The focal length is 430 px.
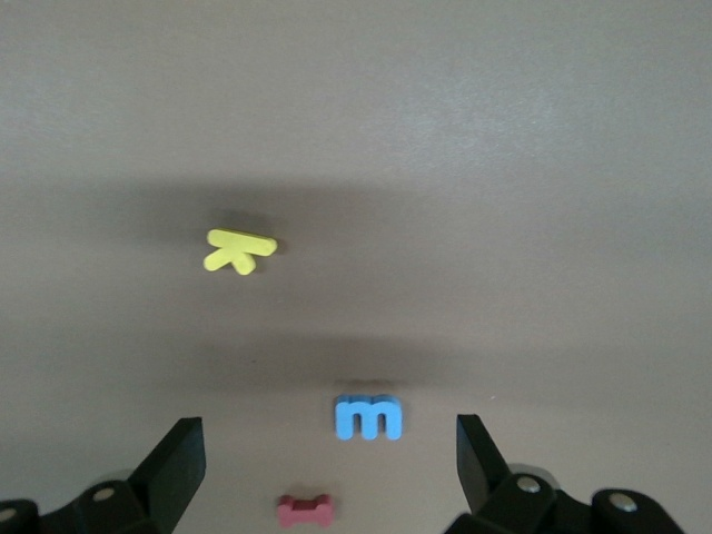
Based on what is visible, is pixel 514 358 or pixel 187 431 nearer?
pixel 187 431

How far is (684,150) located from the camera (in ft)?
0.68

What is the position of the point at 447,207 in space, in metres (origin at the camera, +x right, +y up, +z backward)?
(0.045, 0.031, -0.217)

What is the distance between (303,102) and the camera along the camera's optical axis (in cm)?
20.7

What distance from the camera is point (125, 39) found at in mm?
201

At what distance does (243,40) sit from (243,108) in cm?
3.0

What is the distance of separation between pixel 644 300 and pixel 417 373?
0.13 meters

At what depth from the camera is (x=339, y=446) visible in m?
0.25

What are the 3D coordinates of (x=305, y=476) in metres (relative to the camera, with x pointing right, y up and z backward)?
(-0.032, -0.124, -0.255)

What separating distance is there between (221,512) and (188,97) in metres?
0.24

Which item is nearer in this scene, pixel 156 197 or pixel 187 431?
pixel 187 431

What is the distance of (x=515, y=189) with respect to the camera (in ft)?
0.70

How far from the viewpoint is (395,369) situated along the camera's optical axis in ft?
0.78

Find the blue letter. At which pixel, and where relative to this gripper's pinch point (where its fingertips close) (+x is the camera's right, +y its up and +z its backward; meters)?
(367,418), offset (0.016, -0.023, -0.074)

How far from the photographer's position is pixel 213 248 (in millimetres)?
224

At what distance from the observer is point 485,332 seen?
0.759 ft

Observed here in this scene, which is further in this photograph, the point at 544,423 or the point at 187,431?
the point at 544,423

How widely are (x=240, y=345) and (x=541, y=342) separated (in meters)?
0.16
